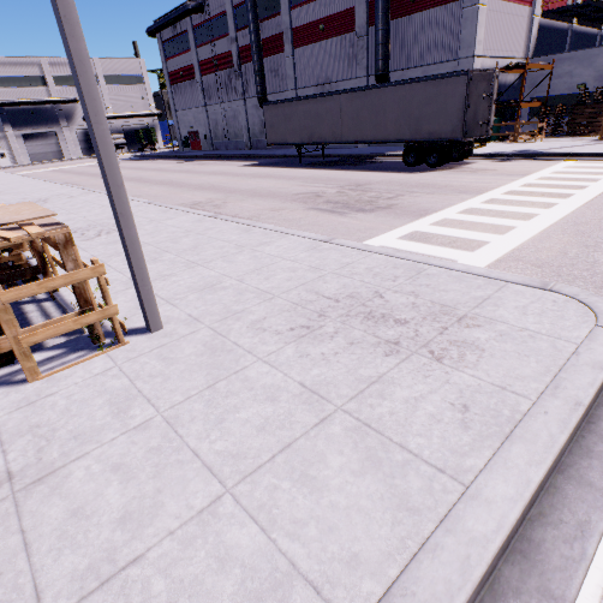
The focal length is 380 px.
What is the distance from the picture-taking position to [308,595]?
2239 mm

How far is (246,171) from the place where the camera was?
992 inches

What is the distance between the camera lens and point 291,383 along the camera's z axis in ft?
13.3

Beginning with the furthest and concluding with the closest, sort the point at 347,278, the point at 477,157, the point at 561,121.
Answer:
the point at 561,121
the point at 477,157
the point at 347,278

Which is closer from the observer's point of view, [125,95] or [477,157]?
[477,157]

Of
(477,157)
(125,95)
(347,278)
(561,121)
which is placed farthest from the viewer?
(125,95)

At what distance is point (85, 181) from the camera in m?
28.4

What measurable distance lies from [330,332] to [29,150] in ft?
252

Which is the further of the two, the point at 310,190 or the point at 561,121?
the point at 561,121

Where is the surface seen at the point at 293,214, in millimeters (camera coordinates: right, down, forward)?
(-258, -2821, 12467)

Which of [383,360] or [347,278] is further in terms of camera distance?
[347,278]

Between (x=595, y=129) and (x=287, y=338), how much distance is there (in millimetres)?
28814

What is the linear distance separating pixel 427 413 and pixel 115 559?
2640 mm

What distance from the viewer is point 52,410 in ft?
13.0

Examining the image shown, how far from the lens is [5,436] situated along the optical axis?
3.67m

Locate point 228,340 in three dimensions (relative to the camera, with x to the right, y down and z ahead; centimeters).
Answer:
(-94, 51, 497)

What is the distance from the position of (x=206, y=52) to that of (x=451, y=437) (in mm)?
49250

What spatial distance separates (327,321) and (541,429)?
2.71 meters

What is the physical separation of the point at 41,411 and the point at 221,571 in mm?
2769

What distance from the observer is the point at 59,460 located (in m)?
3.33

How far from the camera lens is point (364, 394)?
380cm

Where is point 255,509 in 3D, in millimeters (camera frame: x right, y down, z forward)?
(-334, 1499, 2758)

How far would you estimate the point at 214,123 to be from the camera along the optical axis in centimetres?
4522
